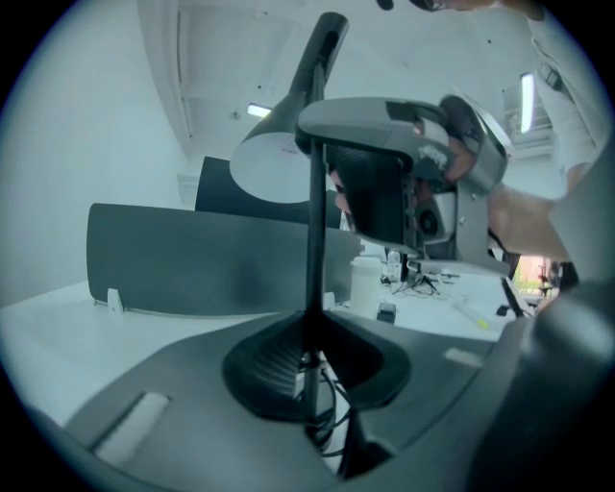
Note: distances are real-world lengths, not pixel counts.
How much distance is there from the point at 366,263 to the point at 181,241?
1.434 feet

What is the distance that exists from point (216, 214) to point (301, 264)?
249mm

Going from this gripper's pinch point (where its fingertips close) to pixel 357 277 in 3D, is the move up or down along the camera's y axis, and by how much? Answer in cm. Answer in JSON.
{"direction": "down", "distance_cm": 3.1}

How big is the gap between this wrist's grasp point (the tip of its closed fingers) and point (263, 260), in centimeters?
27.1

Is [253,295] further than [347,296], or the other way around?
[347,296]

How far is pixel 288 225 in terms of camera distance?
1.236 feet

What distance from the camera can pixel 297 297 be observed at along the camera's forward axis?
403mm

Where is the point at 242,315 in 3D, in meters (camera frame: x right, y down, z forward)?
(-0.172, 0.188, 0.335)

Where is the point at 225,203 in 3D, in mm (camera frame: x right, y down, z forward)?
(-279, -135, 437)

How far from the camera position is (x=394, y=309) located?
342 millimetres

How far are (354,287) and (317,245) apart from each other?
0.295 m

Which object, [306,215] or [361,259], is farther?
[306,215]

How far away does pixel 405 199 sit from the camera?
0.335 ft

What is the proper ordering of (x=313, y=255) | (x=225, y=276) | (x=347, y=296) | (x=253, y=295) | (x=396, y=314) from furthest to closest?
1. (x=347, y=296)
2. (x=396, y=314)
3. (x=253, y=295)
4. (x=225, y=276)
5. (x=313, y=255)

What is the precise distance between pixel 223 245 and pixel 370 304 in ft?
1.254

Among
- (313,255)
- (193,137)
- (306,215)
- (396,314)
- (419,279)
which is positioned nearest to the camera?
(313,255)

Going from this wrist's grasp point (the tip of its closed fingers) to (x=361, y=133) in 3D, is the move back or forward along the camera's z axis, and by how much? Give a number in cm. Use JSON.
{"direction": "back", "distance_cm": 3.4}

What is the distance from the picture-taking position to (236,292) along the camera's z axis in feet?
1.071

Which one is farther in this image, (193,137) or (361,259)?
(193,137)

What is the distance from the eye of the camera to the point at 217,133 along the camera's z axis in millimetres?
2381

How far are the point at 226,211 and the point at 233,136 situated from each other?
3.428 m

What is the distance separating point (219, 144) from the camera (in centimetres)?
247.9

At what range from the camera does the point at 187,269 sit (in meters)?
0.270

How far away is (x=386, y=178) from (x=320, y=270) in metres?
0.092

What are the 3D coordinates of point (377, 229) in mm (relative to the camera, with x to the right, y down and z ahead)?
(55, -12, 110)

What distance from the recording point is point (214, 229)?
0.964 feet

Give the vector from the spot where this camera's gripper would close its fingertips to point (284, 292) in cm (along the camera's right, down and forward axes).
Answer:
(-7.4, 8.3, 27.5)
